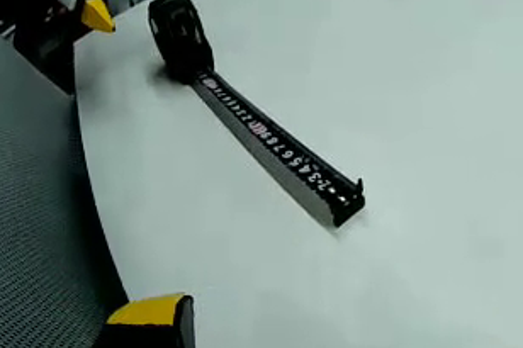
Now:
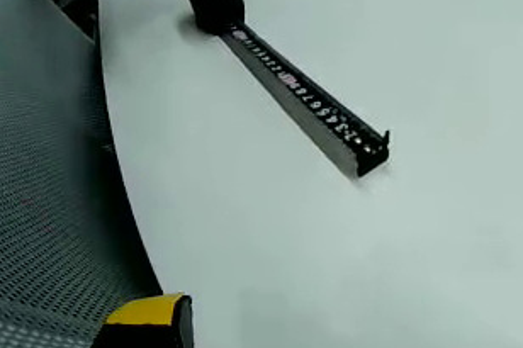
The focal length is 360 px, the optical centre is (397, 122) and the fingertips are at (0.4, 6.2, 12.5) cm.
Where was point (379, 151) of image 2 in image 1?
[354, 199]
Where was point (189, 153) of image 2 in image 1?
[166, 210]
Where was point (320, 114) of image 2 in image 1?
[292, 164]
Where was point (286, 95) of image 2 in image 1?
[257, 146]
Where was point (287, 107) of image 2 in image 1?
[260, 158]
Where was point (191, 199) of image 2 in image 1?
[171, 256]
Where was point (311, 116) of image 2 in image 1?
[283, 167]
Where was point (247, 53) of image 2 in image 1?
[217, 102]
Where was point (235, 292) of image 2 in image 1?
[224, 331]
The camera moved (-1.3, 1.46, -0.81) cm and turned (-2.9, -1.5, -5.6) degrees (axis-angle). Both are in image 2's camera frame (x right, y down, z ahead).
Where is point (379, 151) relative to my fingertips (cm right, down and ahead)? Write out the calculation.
In image 1: (354, 199)
Lens distortion: small
Corrected for the turn = (354, 199) rotated by (2.9, 1.5, 5.6) degrees = (358, 176)
Shift in y = 176 − 151 = 25 px
Pixels from centre = 176 − 122 = 54 px
Depth = (focal length × move down − pixels from centre × move ahead) ÷ shift = (360 × 1.46 − 54 × (-0.81)) ÷ 25 = (525.6 − (-43.74)) ÷ 25 = 569.34 ÷ 25 = 22.8 cm
Right of the camera = (x − centre x) × depth ÷ focal length = (379 − 397) × 22.8 ÷ 360 = -1.1 cm
Down from the camera = (y − centre y) × depth ÷ focal length = (151 − 122) × 22.8 ÷ 360 = 1.8 cm
Offset = (right, down, depth) − fingertips = (-1.1, 1.8, 22.8) − (0.4, 6.2, 12.5) = (-1.5, -4.4, 10.3) cm
Would the fingertips close on that exact spot? no
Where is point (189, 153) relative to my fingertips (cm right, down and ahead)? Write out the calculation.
In image 1: (166, 210)
Lens distortion: too large to triangulate
Depth by eye ≈ 22.6 cm
Right of the camera ≈ -14.8 cm
Down from the camera ≈ 2.2 cm
Offset = (right, down, depth) − fingertips = (-14.8, 2.2, 22.6) − (0.4, 6.2, 12.5) = (-15.2, -4.0, 10.1) cm
Would the fingertips close on that exact spot? no
